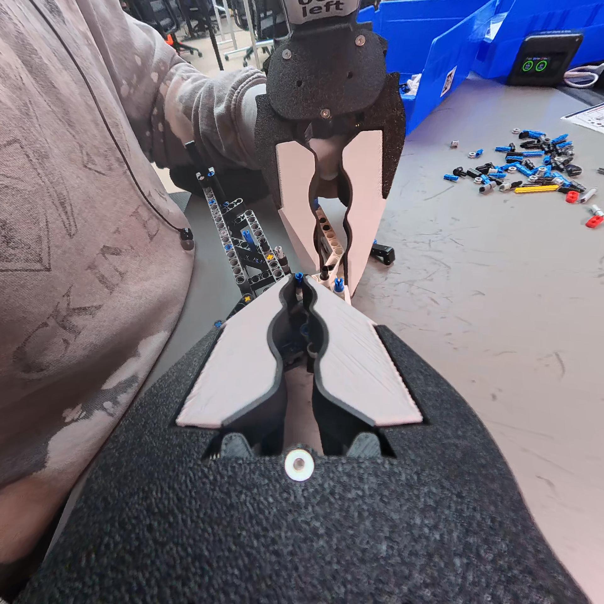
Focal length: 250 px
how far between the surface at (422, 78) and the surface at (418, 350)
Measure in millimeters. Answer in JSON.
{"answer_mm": 345}
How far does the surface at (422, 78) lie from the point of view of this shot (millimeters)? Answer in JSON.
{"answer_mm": 315}
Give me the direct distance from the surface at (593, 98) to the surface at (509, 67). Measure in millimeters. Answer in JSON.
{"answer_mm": 152}
